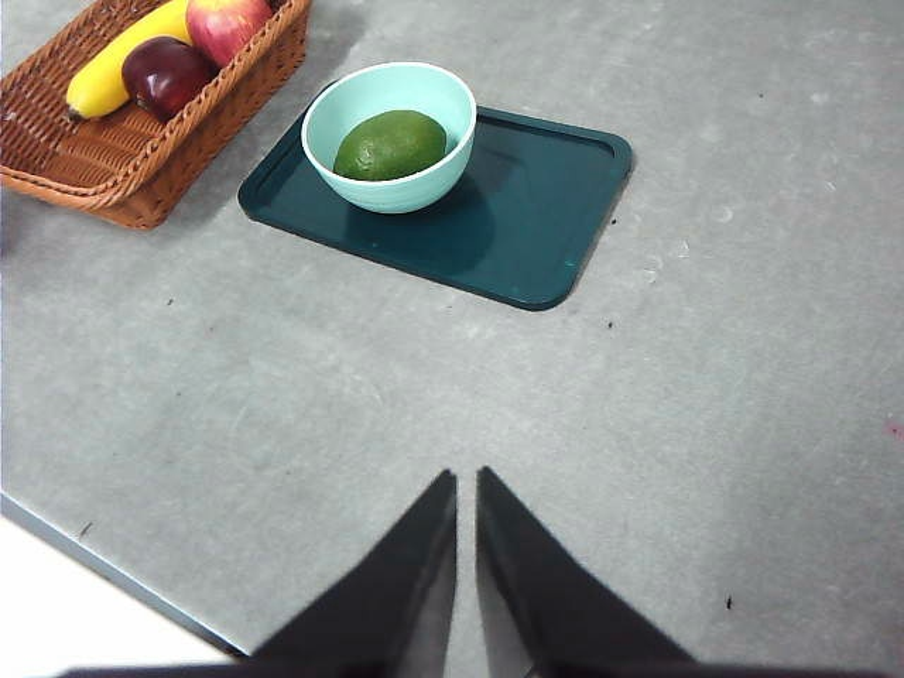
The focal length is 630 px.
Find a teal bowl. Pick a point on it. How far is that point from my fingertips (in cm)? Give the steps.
Where the fingertips would meet: at (468, 490), depth: about 12.3 cm
Teal bowl: at (424, 177), depth: about 40.5 cm
Ahead = object depth - fingertip depth = 40.5 - 12.3 = 28.2 cm
Right of the fingertips: about -2.6 cm
Down from the fingertips: about -13.1 cm
Distance = sqrt(ahead^2 + right^2 + down^2) = sqrt(28.2^2 + (-2.6)^2 + (-13.1)^2) = 31.2 cm
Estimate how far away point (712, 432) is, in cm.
35.1
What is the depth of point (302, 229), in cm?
46.4
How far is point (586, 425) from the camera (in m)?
0.36
